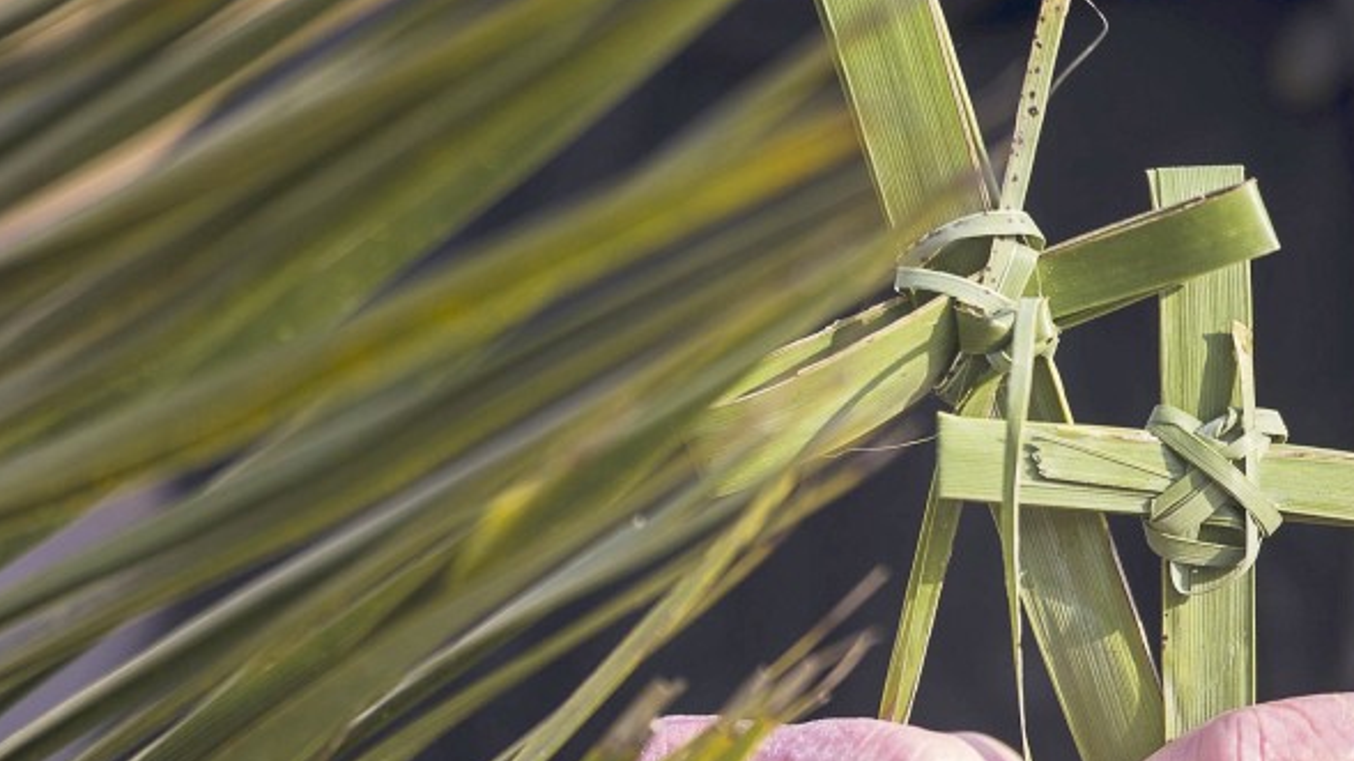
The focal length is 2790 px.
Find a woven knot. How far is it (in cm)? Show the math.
Pixel: (1212, 495)
Opposite edges: (1196, 592), (1228, 410)
Size in the image = √((1228 - 1196)² + (592 - 410)²) = 185 px
True size ≈ 2.7 cm
Depth = focal length × true size / size in the image = 2790 × 2.7 / 185 = 40.7 cm
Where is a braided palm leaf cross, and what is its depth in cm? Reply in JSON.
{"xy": [1203, 481], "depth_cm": 40.0}
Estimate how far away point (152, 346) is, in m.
0.279
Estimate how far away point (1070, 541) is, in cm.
40.3
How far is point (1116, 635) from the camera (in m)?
0.401
